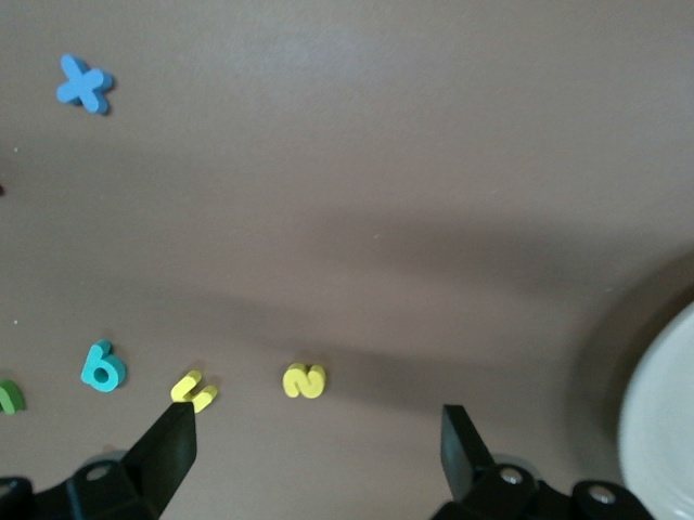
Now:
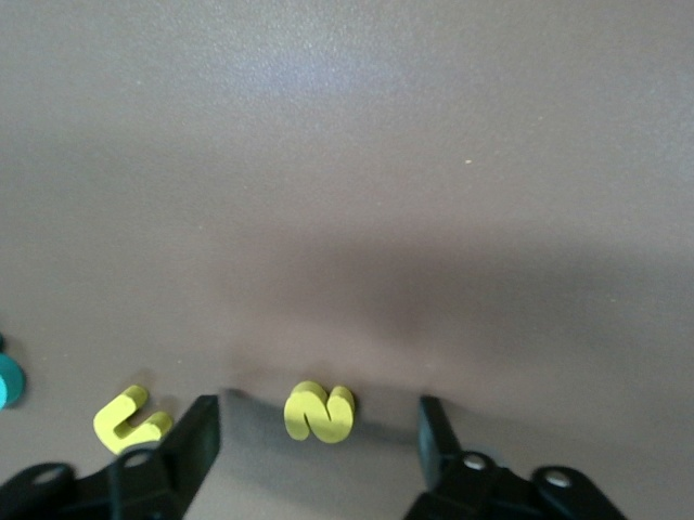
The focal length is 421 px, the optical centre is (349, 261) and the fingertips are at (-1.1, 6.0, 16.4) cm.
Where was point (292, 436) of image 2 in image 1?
[290, 395]
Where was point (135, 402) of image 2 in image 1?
[195, 380]
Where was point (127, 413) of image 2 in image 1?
[191, 386]
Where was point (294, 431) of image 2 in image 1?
[290, 392]
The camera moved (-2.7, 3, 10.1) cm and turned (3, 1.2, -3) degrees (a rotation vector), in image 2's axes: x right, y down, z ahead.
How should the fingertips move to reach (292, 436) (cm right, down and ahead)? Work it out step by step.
Match in image 1: (290, 395)
Lens distortion: small, but the point shifts too little to triangulate reliably
Depth ≈ 15.2 cm
Right of the camera = (x - centre x) · depth / focal length = (292 - 349) · 15.2 / 421 = -2.1 cm
Down from the camera = (y - centre y) · depth / focal length = (436 - 261) · 15.2 / 421 = 6.3 cm
From the fingertips = (right, down, depth) - fingertips = (-2.1, 6.3, 15.2) - (-1.1, 6.0, 16.4) = (-1.0, 0.3, -1.2) cm
Is that point where the fingertips would close? yes
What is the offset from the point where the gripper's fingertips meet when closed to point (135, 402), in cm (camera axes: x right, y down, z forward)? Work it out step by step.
Match in image 1: (195, 380)
Lens distortion: small
Without the rotation = (195, 380) rotated by (-3, -1.2, 3) degrees = (176, 397)
Disparity in x = 176 - 135 = 41 px
Pixels from centre = 176 - 349 = -173 px
Depth = (focal length · move right - pixels from centre · move ahead) / disparity = (421 · (-2.7) - (-173) · 10.1) / 41 = (-1136.7 - (-1747.3)) / 41 = 610.6 / 41 = 14.9 cm
Right of the camera = (x - centre x) · depth / focal length = (135 - 349) · 14.9 / 421 = -7.6 cm
Down from the camera = (y - centre y) · depth / focal length = (402 - 261) · 14.9 / 421 = 5.0 cm
From the fingertips = (right, down, depth) - fingertips = (-7.6, 5.0, 14.9) - (-1.1, 6.0, 16.4) = (-6.5, -1.0, -1.5) cm
Is that point where the fingertips would close? no
